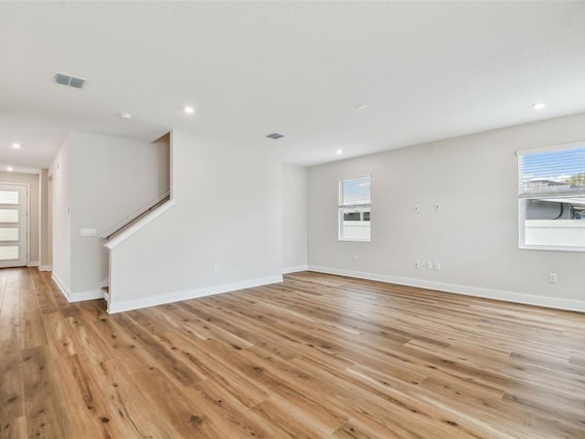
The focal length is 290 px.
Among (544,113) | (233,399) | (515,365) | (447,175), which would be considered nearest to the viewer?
(233,399)

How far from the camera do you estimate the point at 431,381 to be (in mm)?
2229

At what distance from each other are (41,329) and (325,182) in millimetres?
5901

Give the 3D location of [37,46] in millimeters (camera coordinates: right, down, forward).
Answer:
(-2105, -1424, 2283)

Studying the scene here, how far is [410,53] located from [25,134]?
573cm

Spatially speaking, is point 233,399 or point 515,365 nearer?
point 233,399

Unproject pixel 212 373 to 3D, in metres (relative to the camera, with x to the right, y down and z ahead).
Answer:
(-0.65, 1.24, 2.29)

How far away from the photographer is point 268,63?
2641mm

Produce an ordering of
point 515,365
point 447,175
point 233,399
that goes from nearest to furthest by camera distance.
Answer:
point 233,399, point 515,365, point 447,175

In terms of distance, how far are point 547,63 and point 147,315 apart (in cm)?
521

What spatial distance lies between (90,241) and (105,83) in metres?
2.73

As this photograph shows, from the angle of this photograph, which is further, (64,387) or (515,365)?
(515,365)

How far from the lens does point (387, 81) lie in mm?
3059

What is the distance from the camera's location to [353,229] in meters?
6.70

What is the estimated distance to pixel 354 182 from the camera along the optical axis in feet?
22.0

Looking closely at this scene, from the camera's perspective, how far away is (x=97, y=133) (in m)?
4.59

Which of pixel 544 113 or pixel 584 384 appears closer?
pixel 584 384

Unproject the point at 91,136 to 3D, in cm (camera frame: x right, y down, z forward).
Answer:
(-330, -136, 456)

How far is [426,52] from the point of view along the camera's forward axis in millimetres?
2536

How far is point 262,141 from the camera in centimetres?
524

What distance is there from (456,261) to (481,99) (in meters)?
2.75

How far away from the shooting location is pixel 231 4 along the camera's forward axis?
1.92 m

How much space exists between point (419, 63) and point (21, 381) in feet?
14.0
